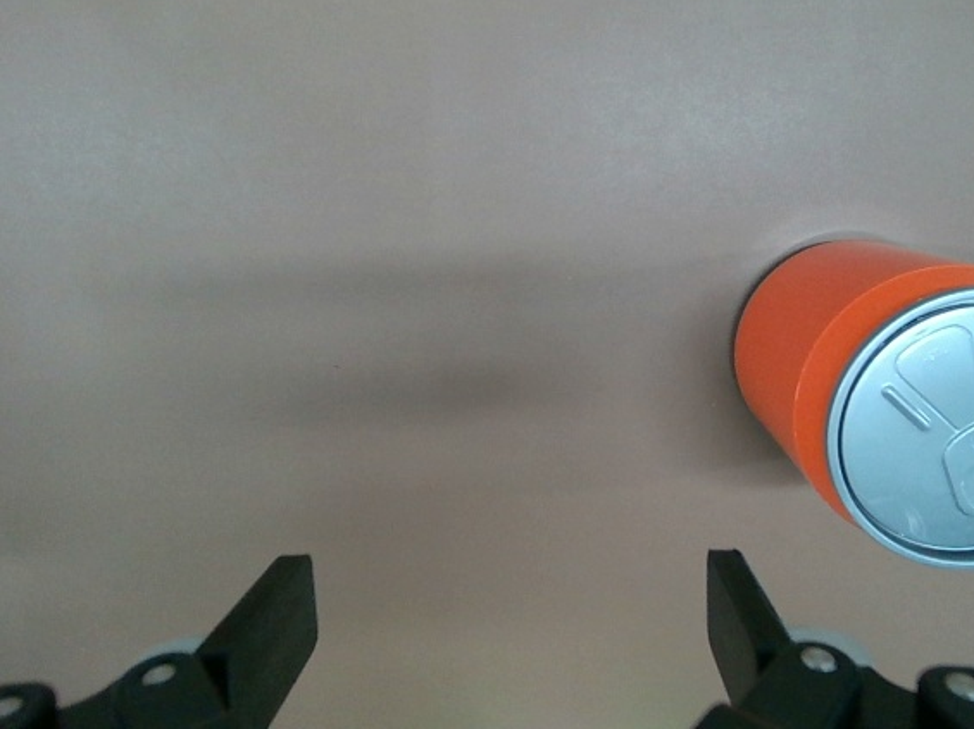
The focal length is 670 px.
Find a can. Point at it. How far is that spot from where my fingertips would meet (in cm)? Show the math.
Where the fingertips would meet: at (512, 560), depth: about 16.4 cm
Can: at (924, 385), depth: about 36.5 cm
Ahead = object depth - fingertip depth = 36.5 - 16.4 = 20.1 cm
Right of the fingertips: about 21.4 cm
Down from the fingertips: about -2.3 cm
Straight-line distance = sqrt(ahead^2 + right^2 + down^2) = sqrt(20.1^2 + 21.4^2 + (-2.3)^2) = 29.4 cm
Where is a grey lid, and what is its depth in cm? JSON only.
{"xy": [967, 423], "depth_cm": 36.6}
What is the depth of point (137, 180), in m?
0.57
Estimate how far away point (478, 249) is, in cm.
56.5
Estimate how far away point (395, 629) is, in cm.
64.3
